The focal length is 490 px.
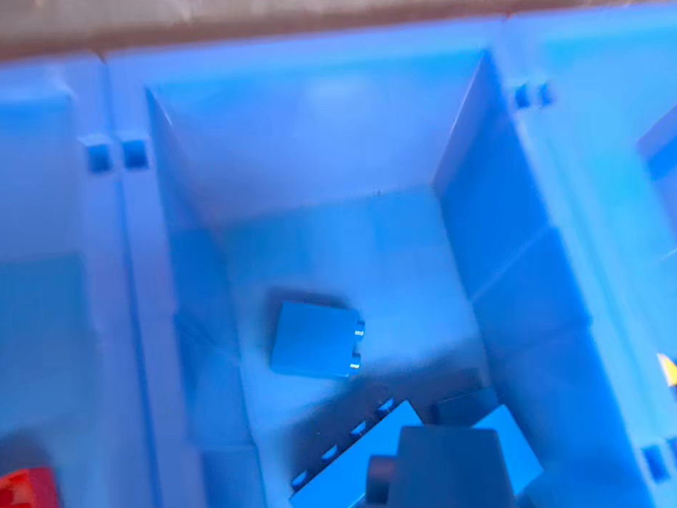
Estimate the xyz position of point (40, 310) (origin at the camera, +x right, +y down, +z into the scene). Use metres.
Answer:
(-0.139, 0.026, 0.266)

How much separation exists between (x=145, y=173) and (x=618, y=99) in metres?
0.24

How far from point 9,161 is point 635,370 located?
0.24 m

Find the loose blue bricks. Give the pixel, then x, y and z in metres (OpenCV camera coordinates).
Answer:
[315, 339], at (-0.009, 0.040, 0.247)

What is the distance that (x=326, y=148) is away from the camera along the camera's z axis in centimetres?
24.0

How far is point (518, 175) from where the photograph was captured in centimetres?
19.0

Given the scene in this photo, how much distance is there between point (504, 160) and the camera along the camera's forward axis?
0.656ft

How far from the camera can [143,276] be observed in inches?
6.32

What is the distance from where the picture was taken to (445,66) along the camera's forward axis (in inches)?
7.93

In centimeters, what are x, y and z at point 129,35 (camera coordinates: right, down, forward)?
(-12.1, -12.3, 32.5)

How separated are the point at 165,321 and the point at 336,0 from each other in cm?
26.4

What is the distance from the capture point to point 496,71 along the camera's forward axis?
193mm

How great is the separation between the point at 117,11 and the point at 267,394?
9.39 inches

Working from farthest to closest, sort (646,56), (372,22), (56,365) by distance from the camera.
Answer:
1. (372,22)
2. (56,365)
3. (646,56)

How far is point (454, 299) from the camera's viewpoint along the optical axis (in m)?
0.27

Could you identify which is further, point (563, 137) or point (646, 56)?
point (646, 56)

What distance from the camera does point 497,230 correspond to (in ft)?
0.72

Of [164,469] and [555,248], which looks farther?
[555,248]

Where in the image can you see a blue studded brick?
[448,483]
